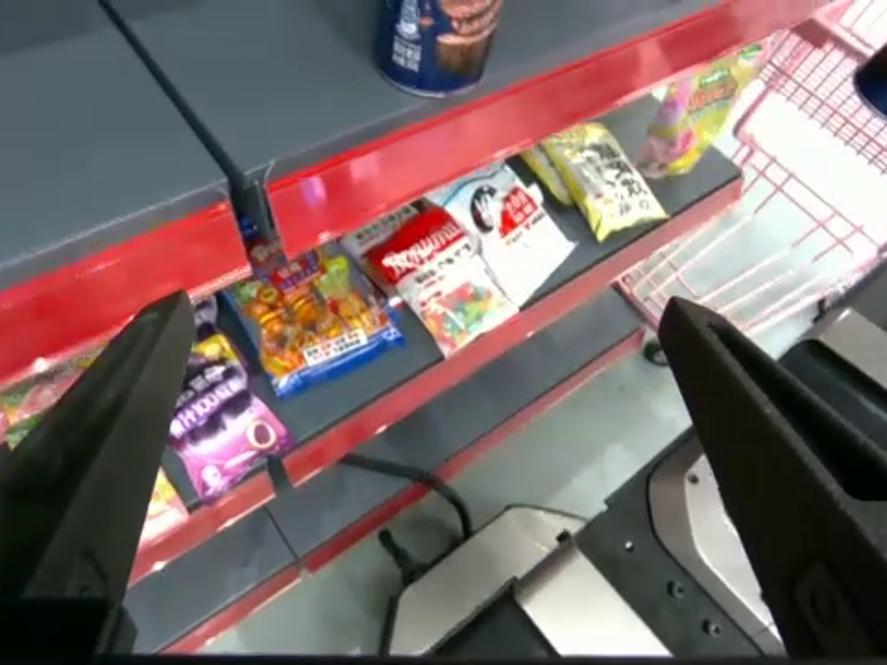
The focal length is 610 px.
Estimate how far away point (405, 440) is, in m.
1.118
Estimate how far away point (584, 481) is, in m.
1.294
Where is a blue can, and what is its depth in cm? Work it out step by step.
Pixel: (433, 30)
Endpoints: (376, 48), (488, 48)
Size in pixels = 488 − 376 = 112 px
Actual size ≈ 6.0 cm
Distance from the camera = focal length × actual size ÷ size in pixels = 610 × 6.0 ÷ 112 = 32.7 cm
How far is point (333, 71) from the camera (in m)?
0.335
